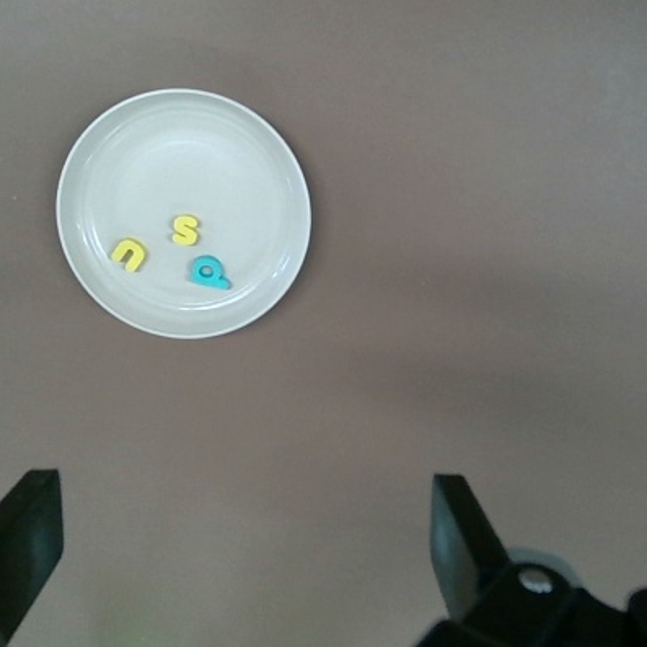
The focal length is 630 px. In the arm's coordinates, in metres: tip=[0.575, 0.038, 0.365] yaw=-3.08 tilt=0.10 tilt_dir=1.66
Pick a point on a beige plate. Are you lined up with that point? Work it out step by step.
Beige plate: pixel (184, 152)
Going straight down, the gripper lands at: (274, 236)
Offset right in the picture ≈ -0.070 m
Offset up in the picture ≈ 0.068 m
Picture right, in the arm's axes = (cos(yaw), sin(yaw)) = (cos(-3.08), sin(-3.08)) = (-0.998, -0.062)
Picture up, in the arm's axes = (-sin(yaw), cos(yaw)) = (0.062, -0.998)
Move = offset right · picture right + offset up · picture up = -0.070 · (-0.998, -0.062) + 0.068 · (0.062, -0.998) = (0.074, -0.064) m
Goal = tip + move = (0.575, 0.038) + (0.074, -0.064) = (0.649, -0.026) m
Length of the move = √(0.074² + (-0.064)²) = 0.098 m
Lined up (within 0.02 m)? 0.098 ≥ 0.02, so no
